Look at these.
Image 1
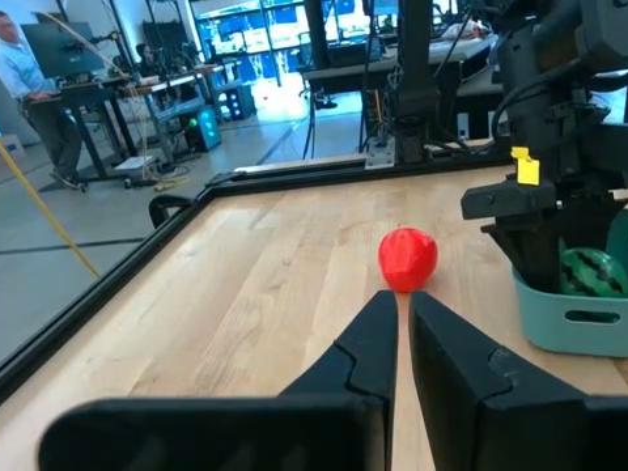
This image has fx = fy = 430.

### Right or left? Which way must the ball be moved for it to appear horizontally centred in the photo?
Left.

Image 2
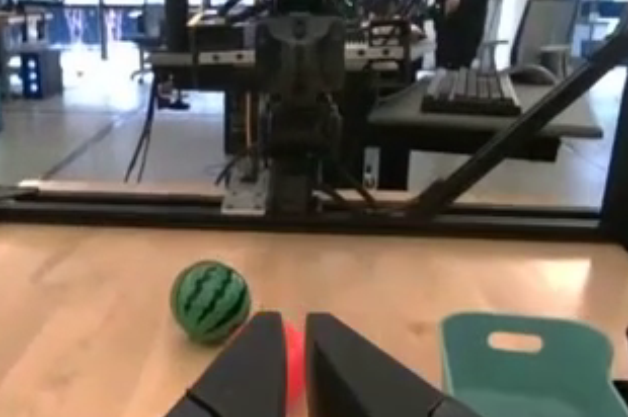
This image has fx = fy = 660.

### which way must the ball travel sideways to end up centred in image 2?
Right.

